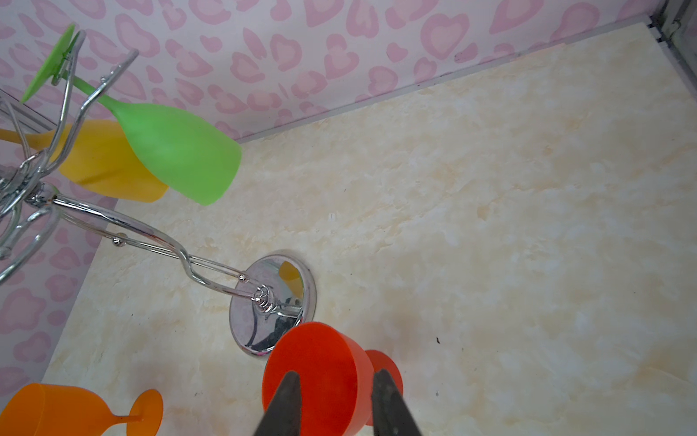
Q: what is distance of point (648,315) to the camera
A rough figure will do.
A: 12 in
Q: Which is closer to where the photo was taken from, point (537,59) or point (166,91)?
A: point (537,59)
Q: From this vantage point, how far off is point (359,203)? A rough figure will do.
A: 19 in
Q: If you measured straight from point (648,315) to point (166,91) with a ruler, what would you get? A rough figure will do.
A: 32 in
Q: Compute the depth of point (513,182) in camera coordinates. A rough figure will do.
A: 16 in
